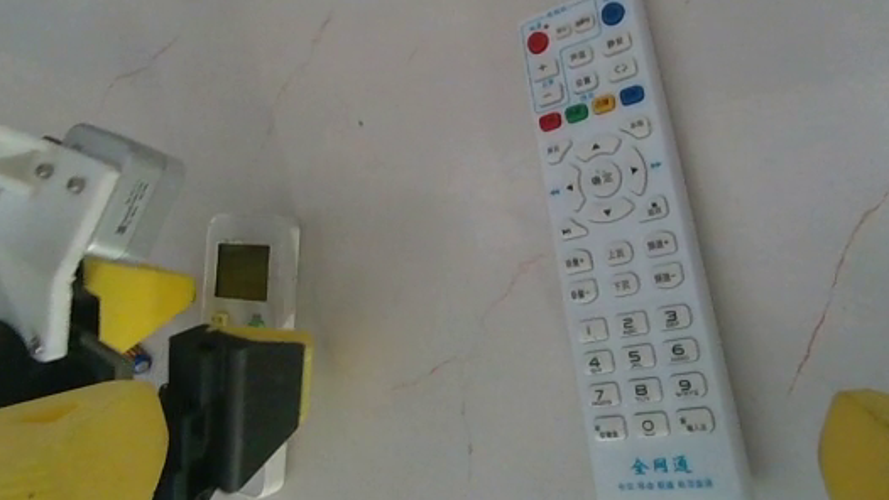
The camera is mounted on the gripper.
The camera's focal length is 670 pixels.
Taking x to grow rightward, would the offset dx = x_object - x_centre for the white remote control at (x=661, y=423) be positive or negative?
positive
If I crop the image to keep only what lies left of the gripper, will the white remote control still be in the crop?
no
